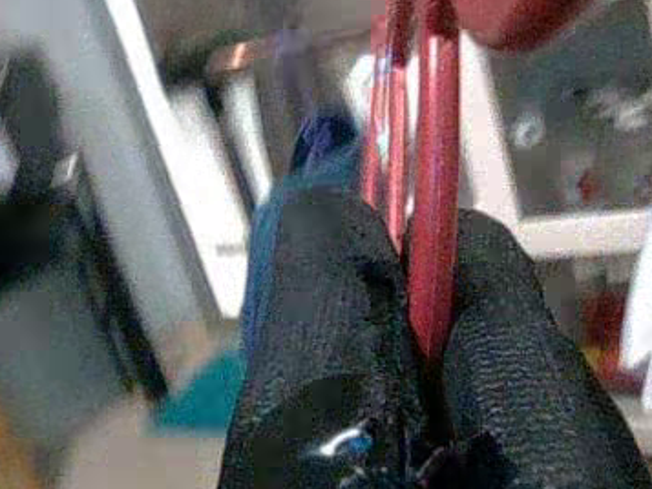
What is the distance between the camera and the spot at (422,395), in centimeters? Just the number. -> 6.6
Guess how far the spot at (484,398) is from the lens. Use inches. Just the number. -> 2.5
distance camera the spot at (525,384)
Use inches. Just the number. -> 2.5
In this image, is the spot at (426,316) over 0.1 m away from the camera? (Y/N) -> N
